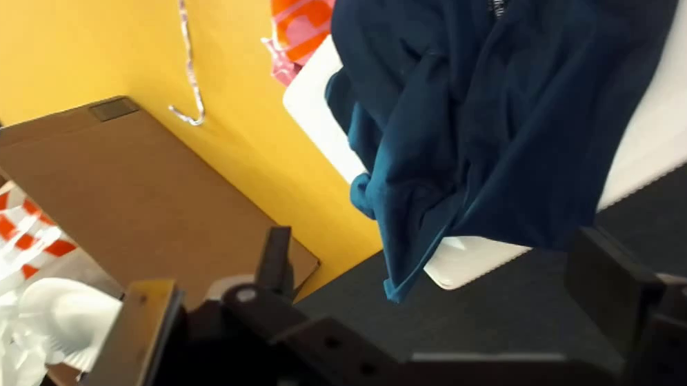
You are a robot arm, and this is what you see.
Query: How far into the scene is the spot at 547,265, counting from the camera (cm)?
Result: 140.8
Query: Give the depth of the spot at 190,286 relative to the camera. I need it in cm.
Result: 66.7
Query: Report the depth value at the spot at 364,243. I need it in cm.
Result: 74.5
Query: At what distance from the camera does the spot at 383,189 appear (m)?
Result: 0.449
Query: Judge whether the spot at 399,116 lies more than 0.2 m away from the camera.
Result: Yes.
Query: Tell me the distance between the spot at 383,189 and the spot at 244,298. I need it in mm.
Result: 342
